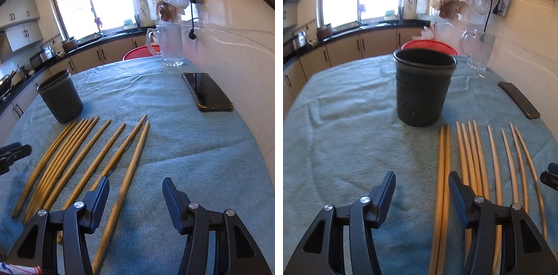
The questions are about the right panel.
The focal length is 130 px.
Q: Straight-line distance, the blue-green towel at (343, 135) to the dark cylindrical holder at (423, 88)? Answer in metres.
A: 0.133 m
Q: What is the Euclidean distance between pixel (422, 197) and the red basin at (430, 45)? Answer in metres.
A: 0.917 m
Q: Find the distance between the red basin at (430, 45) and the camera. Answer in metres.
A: 0.728 m
